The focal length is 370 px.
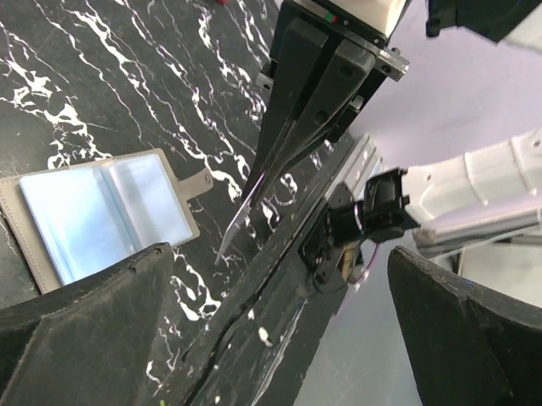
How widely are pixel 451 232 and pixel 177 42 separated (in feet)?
2.21

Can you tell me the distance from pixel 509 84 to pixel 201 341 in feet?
2.12

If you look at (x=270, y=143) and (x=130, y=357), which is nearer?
(x=130, y=357)

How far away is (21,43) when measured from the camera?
33.0 centimetres

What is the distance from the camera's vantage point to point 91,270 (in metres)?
0.30

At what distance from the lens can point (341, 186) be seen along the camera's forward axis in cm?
65.5

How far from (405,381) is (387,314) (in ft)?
0.39

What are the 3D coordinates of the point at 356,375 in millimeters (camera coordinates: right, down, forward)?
(127, 258, 535)

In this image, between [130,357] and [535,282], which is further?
[535,282]

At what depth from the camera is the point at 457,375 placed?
0.09 m

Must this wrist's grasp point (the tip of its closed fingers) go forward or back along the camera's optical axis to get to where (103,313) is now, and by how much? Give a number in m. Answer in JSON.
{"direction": "back", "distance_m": 0.054}

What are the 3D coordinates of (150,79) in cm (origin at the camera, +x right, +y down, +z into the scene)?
(-13.7, -14.1, 42.2)

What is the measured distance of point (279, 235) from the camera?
50.5cm

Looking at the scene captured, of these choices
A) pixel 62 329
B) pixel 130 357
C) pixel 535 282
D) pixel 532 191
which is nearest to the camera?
pixel 62 329

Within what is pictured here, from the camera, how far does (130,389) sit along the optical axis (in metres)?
0.11

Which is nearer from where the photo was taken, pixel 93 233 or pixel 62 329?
pixel 62 329

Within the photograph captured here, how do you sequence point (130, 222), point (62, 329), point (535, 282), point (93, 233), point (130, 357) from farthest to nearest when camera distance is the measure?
point (535, 282) > point (130, 222) > point (93, 233) > point (130, 357) > point (62, 329)

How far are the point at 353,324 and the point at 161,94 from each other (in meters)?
0.43

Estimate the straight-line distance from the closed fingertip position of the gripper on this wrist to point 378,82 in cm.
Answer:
14.2

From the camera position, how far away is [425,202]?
1.517 ft

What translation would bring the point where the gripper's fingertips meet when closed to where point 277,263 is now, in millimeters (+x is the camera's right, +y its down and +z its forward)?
(6, 62, 341)

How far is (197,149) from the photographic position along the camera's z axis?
442mm

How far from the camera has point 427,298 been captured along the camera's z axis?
0.11 meters

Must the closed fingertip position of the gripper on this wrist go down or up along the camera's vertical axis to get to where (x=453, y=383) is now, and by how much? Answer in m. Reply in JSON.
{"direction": "down", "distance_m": 0.027}

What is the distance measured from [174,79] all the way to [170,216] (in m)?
0.18

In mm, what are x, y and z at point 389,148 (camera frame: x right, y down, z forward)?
(258, -119, 790)

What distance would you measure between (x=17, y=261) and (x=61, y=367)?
251 millimetres
